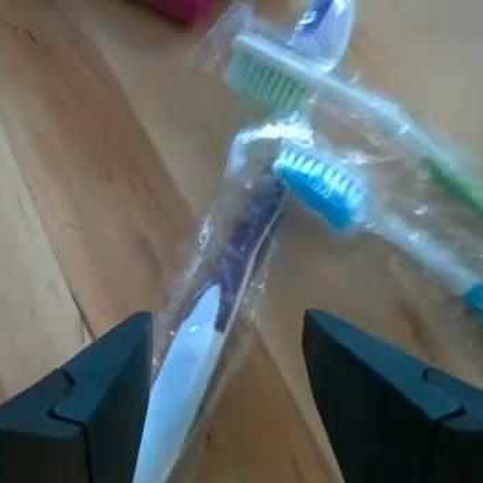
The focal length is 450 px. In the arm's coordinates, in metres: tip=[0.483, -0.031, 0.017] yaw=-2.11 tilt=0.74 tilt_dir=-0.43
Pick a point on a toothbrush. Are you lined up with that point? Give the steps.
Toothbrush: pixel (324, 184)
Spot straight below the gripper: (237, 337)
Error right in the picture ≈ 0.025 m
Error up in the picture ≈ 0.038 m
Picture right, in the arm's axes = (cos(yaw), sin(yaw)) = (cos(-2.11), sin(-2.11)) = (-0.513, -0.858)
Picture up, in the arm's axes = (-sin(yaw), cos(yaw)) = (0.858, -0.513)
Move = error right × picture right + error up × picture up = 0.025 × (-0.513, -0.858) + 0.038 × (0.858, -0.513) = (0.020, -0.041) m
New position = tip + move = (0.483, -0.031) + (0.020, -0.041) = (0.503, -0.072) m
Distance to move = √(0.020² + (-0.041)²) = 0.046 m
Lined up (within 0.02 m)? 0.046 ≥ 0.02, so no
